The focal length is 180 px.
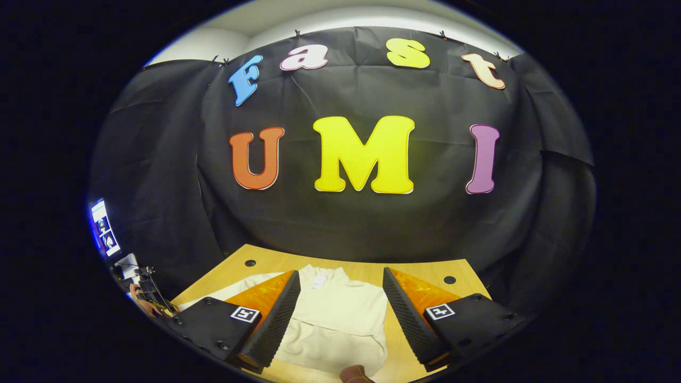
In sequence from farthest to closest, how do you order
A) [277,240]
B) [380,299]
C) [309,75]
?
1. [277,240]
2. [309,75]
3. [380,299]

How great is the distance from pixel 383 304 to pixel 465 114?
84.9 centimetres

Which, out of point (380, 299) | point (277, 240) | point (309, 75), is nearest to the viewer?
point (380, 299)

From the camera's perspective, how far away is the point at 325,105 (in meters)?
0.587

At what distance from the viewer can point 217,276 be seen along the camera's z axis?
1.688ft

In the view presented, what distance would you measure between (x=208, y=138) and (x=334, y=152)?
0.738 m

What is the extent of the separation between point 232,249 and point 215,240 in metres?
0.124

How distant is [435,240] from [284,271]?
0.657m

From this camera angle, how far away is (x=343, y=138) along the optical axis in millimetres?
597

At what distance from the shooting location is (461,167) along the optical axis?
1.745 ft

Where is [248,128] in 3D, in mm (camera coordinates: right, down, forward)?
(-437, -359, 674)

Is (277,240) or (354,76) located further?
(277,240)

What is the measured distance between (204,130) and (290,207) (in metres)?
0.736

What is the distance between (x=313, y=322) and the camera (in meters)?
0.362

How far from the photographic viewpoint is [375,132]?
0.573 meters

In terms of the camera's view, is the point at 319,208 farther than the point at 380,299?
Yes

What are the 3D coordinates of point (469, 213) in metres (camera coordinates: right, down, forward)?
(0.539, 0.085, 0.572)

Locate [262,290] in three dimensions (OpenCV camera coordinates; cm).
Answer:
(-5.9, 8.0, 10.0)

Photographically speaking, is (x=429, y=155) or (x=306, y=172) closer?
(x=429, y=155)

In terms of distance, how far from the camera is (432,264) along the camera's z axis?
0.645 metres

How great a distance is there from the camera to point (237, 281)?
51.5 centimetres

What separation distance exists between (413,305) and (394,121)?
2.050 feet

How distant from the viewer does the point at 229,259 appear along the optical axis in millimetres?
659
